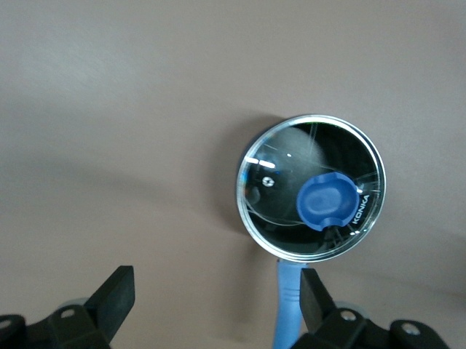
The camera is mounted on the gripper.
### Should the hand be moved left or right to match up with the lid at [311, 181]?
right

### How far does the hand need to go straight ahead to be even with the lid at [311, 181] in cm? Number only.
10.8

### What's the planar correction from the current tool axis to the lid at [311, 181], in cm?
8.2 right, then 4.9 up

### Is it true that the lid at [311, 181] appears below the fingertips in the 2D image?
no

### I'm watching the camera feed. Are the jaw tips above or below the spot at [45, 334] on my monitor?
above

